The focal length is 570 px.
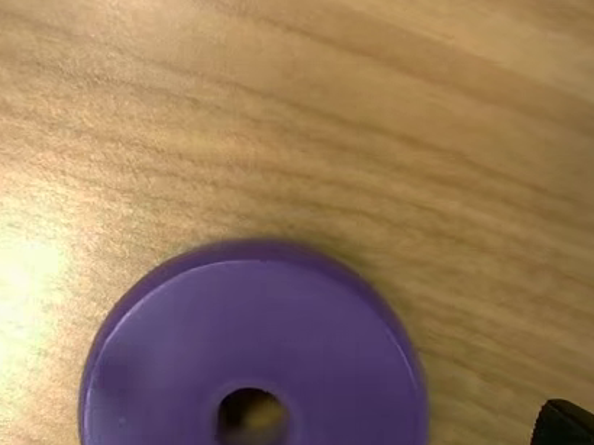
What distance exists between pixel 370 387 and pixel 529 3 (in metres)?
0.095

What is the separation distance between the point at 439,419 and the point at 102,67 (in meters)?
0.118

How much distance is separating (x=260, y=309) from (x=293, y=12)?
7.0 cm

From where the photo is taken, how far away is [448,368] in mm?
137

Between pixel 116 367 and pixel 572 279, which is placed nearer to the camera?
pixel 116 367

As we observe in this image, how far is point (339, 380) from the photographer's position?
116 millimetres

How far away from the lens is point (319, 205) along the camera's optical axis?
0.135 meters

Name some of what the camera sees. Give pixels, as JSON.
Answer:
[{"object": "purple ring", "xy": [255, 415]}]

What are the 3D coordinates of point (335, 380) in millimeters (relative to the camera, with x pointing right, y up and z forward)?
(8, -33, 116)

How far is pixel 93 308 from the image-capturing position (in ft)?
0.442

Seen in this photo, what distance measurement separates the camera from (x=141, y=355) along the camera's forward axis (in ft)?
0.380

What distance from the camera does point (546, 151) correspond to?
0.136 metres

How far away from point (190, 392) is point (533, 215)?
8.9 cm

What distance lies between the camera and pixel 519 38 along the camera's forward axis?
0.442 feet

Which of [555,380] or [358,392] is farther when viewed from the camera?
[555,380]

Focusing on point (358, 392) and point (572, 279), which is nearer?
point (358, 392)

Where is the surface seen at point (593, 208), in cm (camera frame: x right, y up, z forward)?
(7.0, 0.3, 13.7)

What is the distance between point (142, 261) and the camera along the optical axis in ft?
0.441
